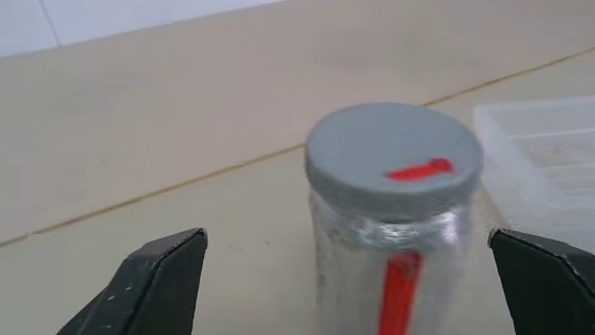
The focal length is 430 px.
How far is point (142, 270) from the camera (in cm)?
7.4
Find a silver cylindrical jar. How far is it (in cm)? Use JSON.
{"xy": [392, 167], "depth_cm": 11.7}
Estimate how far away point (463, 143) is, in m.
0.126
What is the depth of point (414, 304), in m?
0.141
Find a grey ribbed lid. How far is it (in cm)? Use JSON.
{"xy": [363, 144], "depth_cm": 12.6}
